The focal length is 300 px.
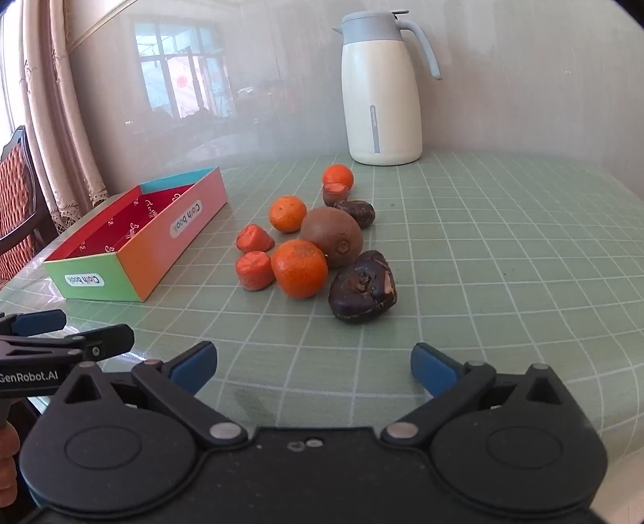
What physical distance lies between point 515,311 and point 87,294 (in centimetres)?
39.7

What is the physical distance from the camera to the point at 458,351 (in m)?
0.16

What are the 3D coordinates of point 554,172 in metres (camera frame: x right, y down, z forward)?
(0.408, -0.173, 0.369)

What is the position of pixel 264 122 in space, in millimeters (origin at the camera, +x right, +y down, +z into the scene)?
(-107, -318, 566)

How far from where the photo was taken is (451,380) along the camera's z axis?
8.9 centimetres

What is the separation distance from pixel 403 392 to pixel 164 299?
217mm

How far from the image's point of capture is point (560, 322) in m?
0.15

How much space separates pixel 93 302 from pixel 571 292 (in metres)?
0.45

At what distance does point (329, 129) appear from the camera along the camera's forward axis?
1.802ft

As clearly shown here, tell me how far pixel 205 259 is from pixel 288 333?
15.2cm

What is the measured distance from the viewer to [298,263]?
20.1cm

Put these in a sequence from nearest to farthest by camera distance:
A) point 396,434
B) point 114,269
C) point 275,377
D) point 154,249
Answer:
point 396,434 → point 275,377 → point 114,269 → point 154,249

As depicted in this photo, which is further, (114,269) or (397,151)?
(397,151)

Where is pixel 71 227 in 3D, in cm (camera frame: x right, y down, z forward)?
(-59.1, -11.1, 53.9)

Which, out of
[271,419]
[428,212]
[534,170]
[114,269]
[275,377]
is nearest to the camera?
[271,419]

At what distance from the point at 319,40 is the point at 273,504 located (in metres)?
0.63

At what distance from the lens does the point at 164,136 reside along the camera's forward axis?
24.33 inches

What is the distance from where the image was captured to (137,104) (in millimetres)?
574

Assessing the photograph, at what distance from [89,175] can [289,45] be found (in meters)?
0.64

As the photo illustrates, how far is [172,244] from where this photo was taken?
297 millimetres

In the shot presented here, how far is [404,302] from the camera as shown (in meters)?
0.20

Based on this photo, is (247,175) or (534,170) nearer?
(534,170)

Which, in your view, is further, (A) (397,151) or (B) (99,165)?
(B) (99,165)
